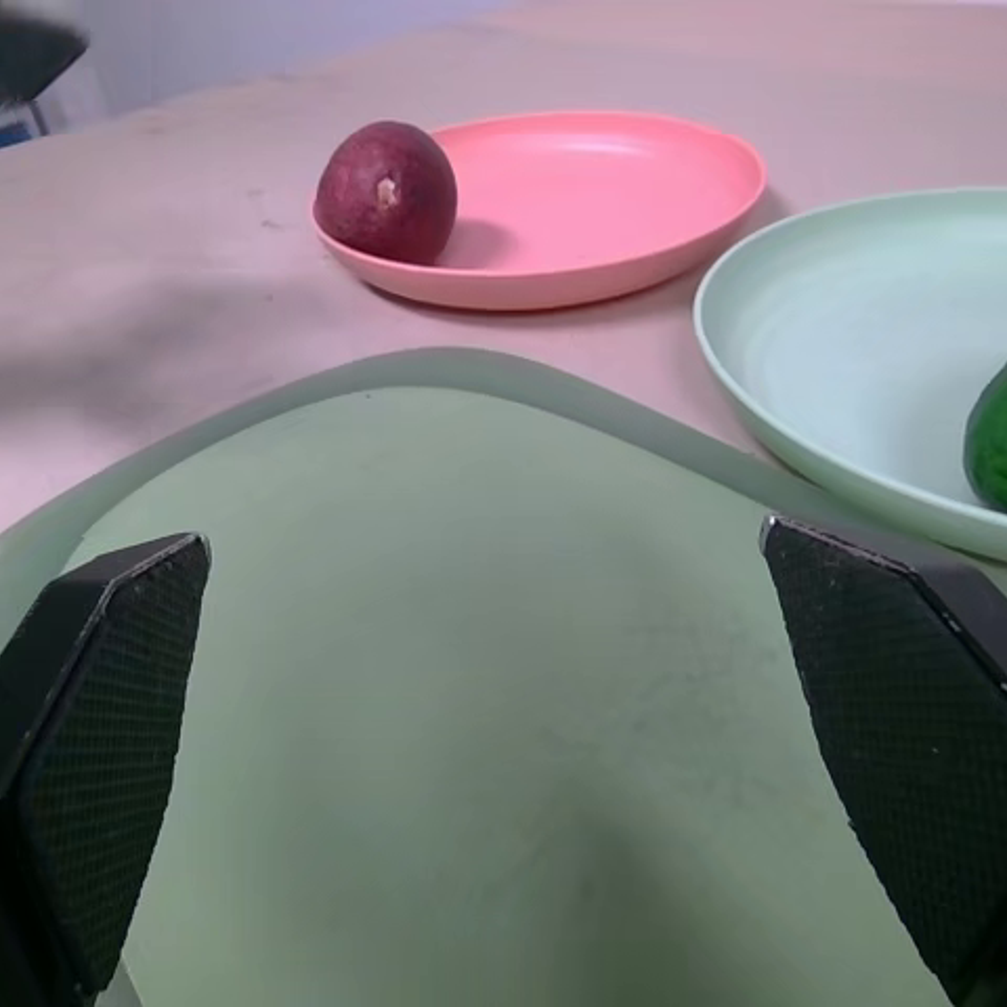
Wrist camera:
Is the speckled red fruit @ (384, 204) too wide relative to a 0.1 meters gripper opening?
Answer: no
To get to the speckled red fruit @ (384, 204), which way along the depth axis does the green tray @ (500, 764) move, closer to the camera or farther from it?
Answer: farther
